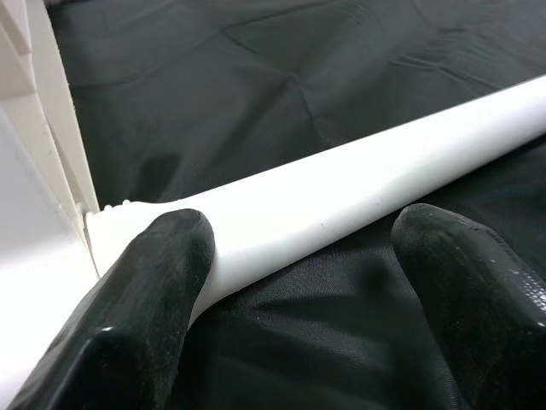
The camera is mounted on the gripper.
[request] Distance from camera: which is greater, the point at (x=254, y=161) or the point at (x=457, y=267)?
[reply] the point at (x=254, y=161)
[request] Work out how far the point at (x=297, y=193) is from the camera's viewpoint. Measure in cm.
[reply] approx. 12 centimeters
[request] Tell me the distance from the camera to the point at (x=126, y=149). Measure in cm.
[reply] approx. 18 centimeters
[request] How much distance separates the camera from the point at (x=73, y=226) (cm)?
[reply] approx. 9 centimeters
[request] What's the depth of the point at (x=120, y=135) in this frame (cm)?
[reply] approx. 19 centimeters
[request] how far away is the point at (x=301, y=121) from the camera in this shot
Measure in cm.
[reply] approx. 19 centimeters
